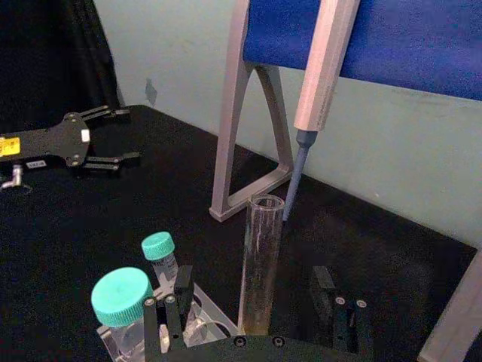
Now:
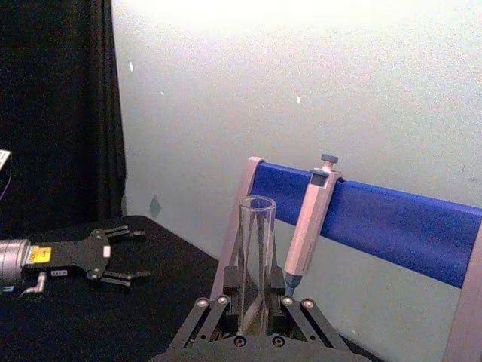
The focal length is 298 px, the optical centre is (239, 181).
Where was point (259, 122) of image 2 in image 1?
out of view
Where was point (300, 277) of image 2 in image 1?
[315, 133]
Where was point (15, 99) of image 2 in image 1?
out of view
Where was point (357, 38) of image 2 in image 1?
out of view
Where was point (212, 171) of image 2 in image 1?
[204, 34]
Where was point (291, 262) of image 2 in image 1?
[301, 114]
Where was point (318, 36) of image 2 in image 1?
out of view
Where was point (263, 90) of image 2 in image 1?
out of view
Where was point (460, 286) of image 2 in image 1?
out of view
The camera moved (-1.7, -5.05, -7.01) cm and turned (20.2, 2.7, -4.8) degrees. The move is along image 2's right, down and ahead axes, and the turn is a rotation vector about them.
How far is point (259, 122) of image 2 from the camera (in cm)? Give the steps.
In image 1: out of view, so can't triangulate
Depth by eye: about 54.9 cm
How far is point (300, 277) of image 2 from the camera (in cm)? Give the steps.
In image 1: (315, 133)
Lens distortion: small
With the camera's turn undone = (315, 133) rotated by (-20.2, -2.7, 4.8) degrees = (300, 245)
Shift in y = 245 - 277 = -32 px
Pixels from centre = 245 - 181 = 64 px
Depth = (focal length * move down - pixels from centre * move ahead) / shift = (298 * (-5.05) - 64 * (-7.01)) / (-32) = (-1504.9 - (-448.64)) / (-32) = -1056.26 / (-32) = 33.0 cm
